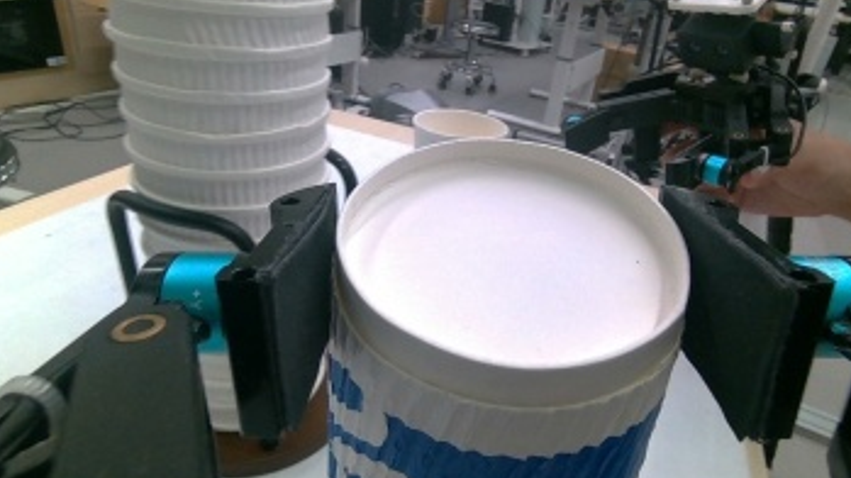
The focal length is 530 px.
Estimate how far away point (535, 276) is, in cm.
8.7
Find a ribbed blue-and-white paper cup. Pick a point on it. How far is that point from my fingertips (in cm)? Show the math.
Where the fingertips would meet: pixel (494, 251), depth ≈ 11.4 cm
Ribbed blue-and-white paper cup: pixel (510, 274), depth ≈ 8.7 cm
Forward = object depth - fingertip depth = 8.7 - 11.4 = -2.7 cm
Right of the fingertips ≈ 0.1 cm
Down from the fingertips ≈ 0.2 cm
Total distance = sqrt(forward^2 + right^2 + down^2) = sqrt((-2.7)^2 + 0.1^2 + 0.2^2) = 2.7 cm
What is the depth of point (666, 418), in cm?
30.1
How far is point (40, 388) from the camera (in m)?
0.07
